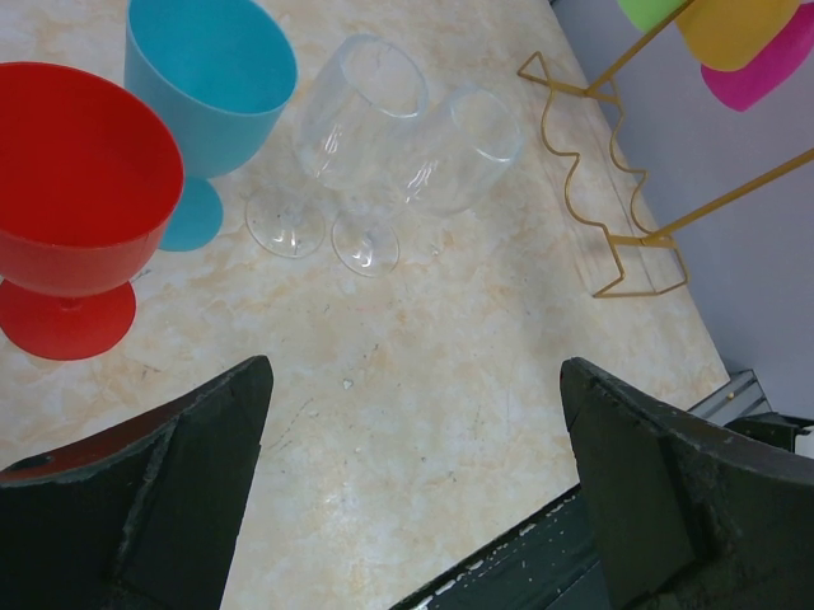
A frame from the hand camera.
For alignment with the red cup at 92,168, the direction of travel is left.
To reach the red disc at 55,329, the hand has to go left.
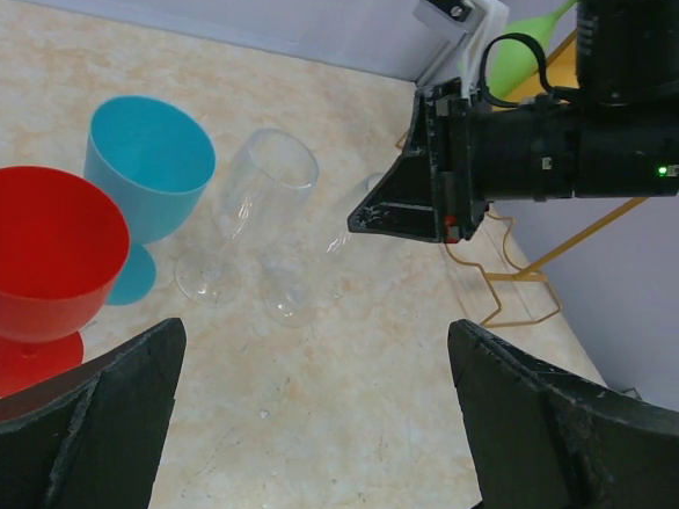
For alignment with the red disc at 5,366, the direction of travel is left.
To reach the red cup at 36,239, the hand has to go left.
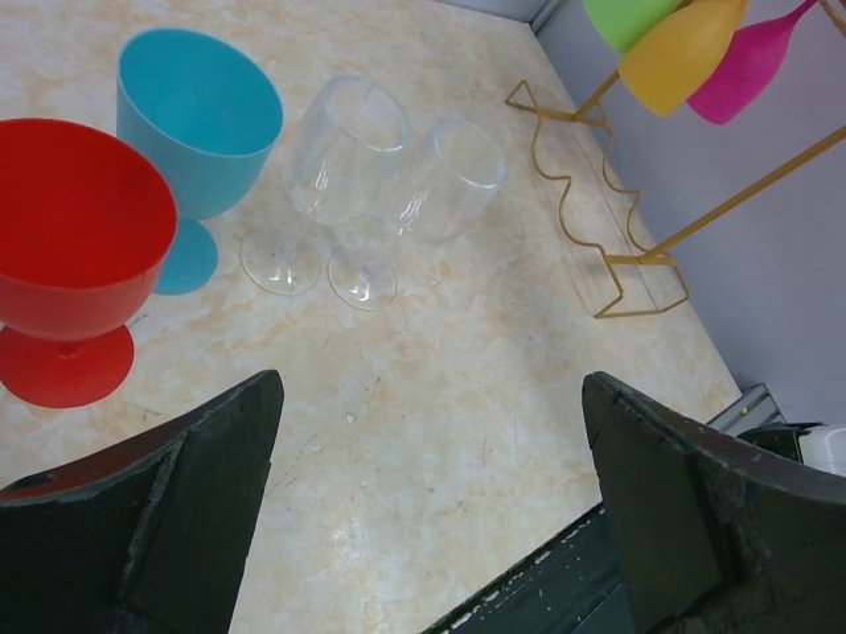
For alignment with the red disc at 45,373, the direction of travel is left.
